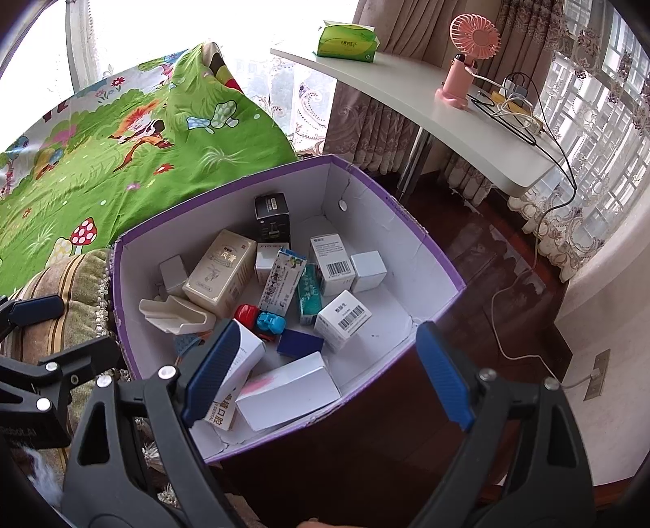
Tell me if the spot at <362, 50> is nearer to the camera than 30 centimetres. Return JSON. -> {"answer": false}
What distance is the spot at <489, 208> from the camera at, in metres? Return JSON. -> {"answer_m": 1.321}
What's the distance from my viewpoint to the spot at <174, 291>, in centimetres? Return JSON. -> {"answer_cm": 25.7}
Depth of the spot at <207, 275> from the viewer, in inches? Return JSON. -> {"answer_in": 10.4}
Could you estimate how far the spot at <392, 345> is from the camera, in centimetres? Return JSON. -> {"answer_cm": 29.4}
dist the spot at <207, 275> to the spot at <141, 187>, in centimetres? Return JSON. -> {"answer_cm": 16.5}
